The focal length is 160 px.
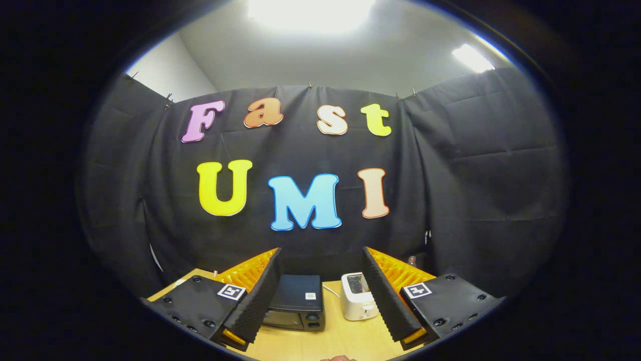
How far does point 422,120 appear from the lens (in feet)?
2.81

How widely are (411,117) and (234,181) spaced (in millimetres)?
1214

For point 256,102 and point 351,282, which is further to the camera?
point 256,102

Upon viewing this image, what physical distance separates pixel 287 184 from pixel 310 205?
6.33 inches

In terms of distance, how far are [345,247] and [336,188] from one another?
14.14 inches

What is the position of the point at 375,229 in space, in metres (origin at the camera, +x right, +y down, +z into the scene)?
(0.274, 0.284, 0.821)

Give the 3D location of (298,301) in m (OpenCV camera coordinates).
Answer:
(-0.077, 0.384, 0.335)

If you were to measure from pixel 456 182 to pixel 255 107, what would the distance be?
1.24 m

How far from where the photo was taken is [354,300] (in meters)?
0.36

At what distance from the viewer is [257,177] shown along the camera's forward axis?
739 millimetres

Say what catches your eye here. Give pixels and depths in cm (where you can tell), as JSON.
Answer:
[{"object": "white pop-up toaster", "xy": [356, 298], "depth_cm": 36.6}, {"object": "black toaster oven", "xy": [296, 303]}, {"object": "red cap", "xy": [411, 259], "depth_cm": 50.8}, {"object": "thin white cable", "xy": [330, 290]}, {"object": "black cloth wall", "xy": [475, 200]}, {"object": "wooden tabletop", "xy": [345, 341]}]

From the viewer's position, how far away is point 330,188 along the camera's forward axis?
80.5cm

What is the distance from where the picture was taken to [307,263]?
72.6 cm

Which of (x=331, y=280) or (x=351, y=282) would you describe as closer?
(x=351, y=282)

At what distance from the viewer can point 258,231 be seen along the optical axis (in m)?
0.70

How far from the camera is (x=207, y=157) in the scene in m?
0.68

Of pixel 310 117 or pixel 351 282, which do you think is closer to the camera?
pixel 351 282

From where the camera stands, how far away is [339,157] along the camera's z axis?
0.84 metres
